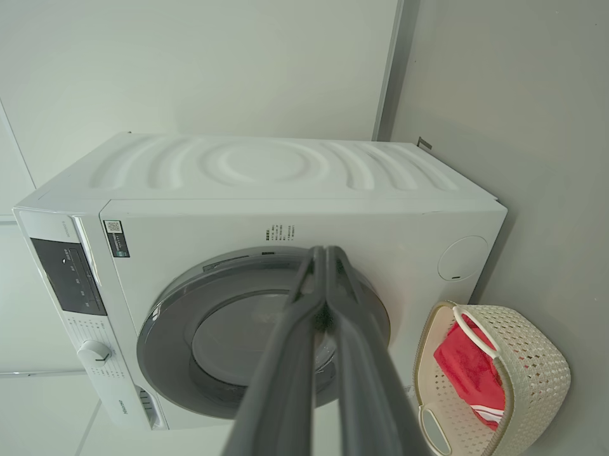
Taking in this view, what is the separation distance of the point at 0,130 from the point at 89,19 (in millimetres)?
278

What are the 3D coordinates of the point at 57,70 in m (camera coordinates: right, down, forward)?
(-0.449, -0.286, 0.577)

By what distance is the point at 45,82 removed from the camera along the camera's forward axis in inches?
22.83

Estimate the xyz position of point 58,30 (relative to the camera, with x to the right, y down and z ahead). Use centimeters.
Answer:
(-42.8, -34.4, 55.3)

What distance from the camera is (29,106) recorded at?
591mm

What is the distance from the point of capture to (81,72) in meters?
0.584

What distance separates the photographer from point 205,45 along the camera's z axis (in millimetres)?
602

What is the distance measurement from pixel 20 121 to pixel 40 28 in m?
0.174

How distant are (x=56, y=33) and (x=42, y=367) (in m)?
0.845

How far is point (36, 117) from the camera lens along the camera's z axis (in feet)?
1.957

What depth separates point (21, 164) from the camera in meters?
0.606

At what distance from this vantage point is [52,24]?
0.549 metres

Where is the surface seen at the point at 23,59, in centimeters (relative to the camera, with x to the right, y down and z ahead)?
(-51.1, -30.7, 57.3)

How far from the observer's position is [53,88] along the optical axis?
0.582 m

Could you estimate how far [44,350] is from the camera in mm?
830
